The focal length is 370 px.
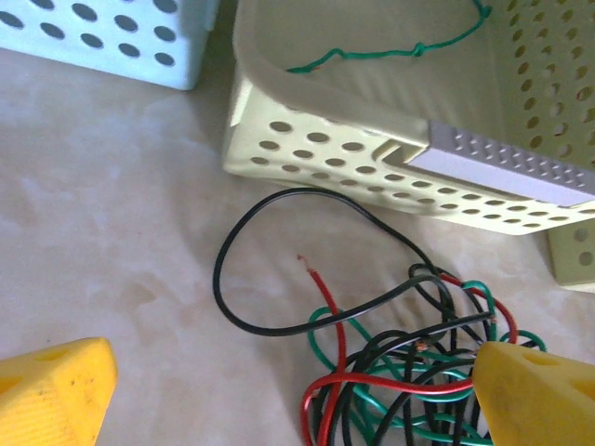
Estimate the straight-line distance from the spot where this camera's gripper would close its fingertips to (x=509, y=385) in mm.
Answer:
50

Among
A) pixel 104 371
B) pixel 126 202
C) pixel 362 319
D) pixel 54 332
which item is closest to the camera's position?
pixel 104 371

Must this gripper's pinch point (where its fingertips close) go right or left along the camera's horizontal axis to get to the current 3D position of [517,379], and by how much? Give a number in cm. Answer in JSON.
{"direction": "right", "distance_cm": 4.8}

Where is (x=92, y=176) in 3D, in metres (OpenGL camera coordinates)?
(-0.087, 0.022, -0.159)

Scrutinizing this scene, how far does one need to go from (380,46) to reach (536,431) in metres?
0.231

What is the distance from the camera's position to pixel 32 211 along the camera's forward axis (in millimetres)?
147

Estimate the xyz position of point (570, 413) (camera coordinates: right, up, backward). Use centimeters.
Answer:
(4.9, -3.3, -6.4)

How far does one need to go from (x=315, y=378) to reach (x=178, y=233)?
0.090 m

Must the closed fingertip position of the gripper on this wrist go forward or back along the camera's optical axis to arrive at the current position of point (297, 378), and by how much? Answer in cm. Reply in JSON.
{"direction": "forward", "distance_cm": 6.8}

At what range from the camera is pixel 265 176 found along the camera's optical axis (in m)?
0.176

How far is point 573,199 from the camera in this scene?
14.1cm

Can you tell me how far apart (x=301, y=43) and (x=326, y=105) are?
0.439 ft

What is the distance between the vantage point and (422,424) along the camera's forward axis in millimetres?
168

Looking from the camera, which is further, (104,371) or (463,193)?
(463,193)

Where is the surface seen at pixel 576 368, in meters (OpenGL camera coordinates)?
(0.059, -0.030, -0.075)

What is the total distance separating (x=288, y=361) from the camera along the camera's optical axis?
16.3 centimetres

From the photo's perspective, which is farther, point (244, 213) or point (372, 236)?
point (372, 236)

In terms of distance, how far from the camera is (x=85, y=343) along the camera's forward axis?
0.086 metres

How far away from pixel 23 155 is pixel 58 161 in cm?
1.3

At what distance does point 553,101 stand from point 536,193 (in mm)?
129

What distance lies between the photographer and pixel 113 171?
0.163 meters

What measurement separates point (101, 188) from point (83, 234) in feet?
0.072

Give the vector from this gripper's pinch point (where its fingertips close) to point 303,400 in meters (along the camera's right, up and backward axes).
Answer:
(0.004, -0.039, -0.059)

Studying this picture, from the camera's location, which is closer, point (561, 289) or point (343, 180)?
point (343, 180)

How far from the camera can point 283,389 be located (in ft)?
0.520

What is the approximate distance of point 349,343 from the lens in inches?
6.88

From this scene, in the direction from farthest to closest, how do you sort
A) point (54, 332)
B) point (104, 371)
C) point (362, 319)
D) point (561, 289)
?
point (561, 289)
point (362, 319)
point (54, 332)
point (104, 371)
